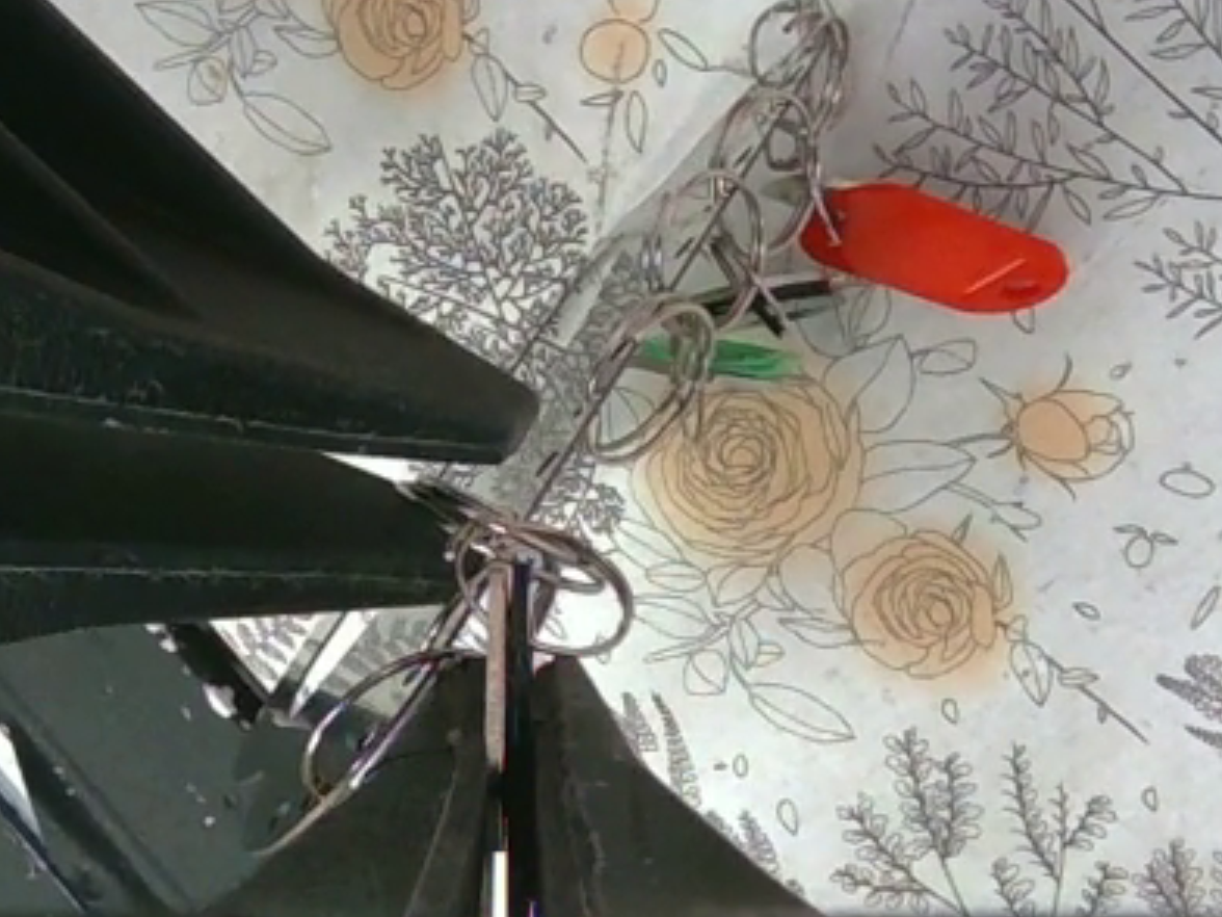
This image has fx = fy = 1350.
Does the red key fit in 3 centimeters of space side to side? Write 1 for yes and 0 for no. Answer: 1
Please tell me how long the red key is. Tell me briefly. Answer: Looks like 4.0 centimeters.
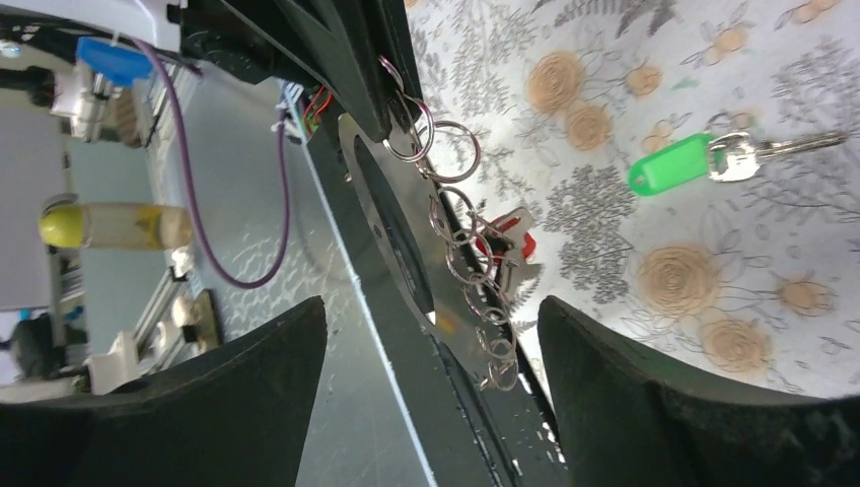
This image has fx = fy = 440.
Does the green key @ (x=675, y=164) fit in 1.2 centimeters of space side to side? Write 1 for yes and 0 for no. Answer: 0
